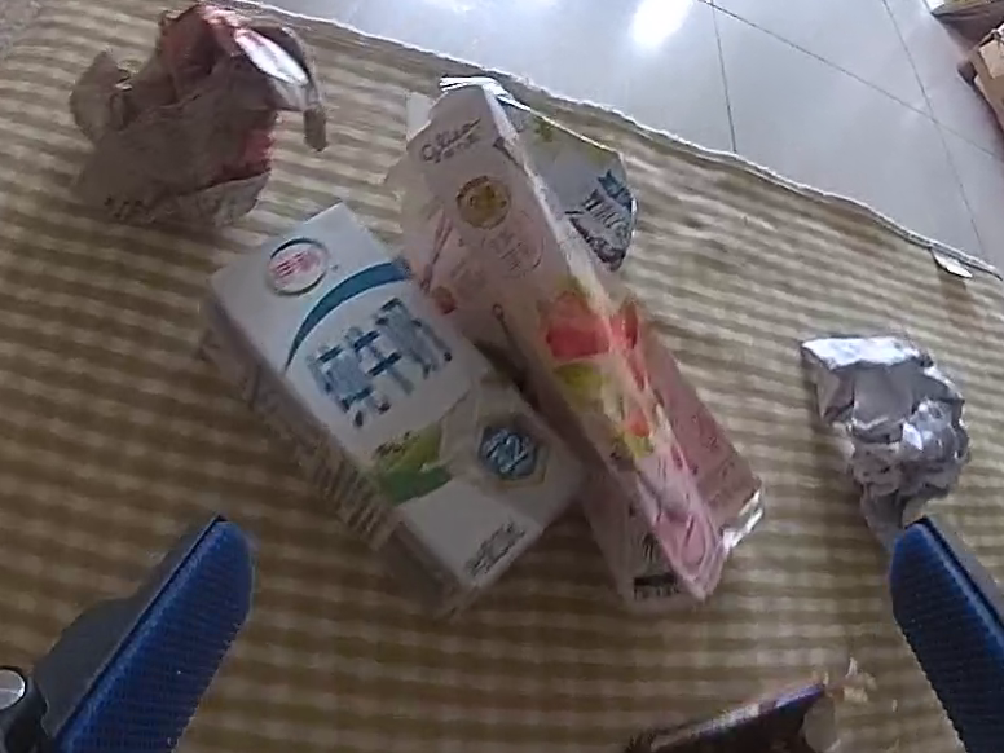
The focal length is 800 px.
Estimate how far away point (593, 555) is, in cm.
24.5
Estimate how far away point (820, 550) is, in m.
0.29
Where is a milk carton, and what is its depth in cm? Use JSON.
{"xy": [395, 417], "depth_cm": 20.2}
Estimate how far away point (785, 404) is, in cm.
31.9
